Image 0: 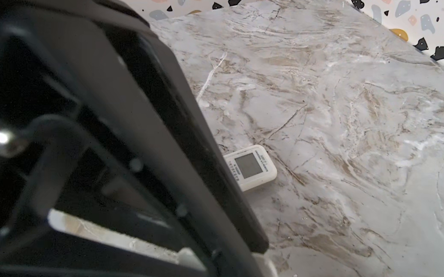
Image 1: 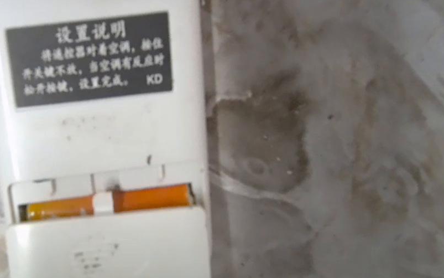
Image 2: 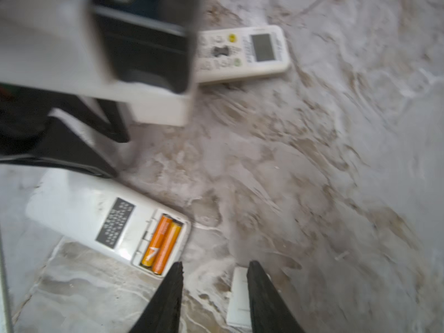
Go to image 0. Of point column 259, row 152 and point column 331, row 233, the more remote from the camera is point column 259, row 152.
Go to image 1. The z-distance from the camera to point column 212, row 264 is 124 millimetres.
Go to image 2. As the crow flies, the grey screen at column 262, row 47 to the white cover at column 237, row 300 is 238 millimetres.
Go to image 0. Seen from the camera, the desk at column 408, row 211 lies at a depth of 289 millimetres.
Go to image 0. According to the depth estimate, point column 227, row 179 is 97 millimetres from the camera.
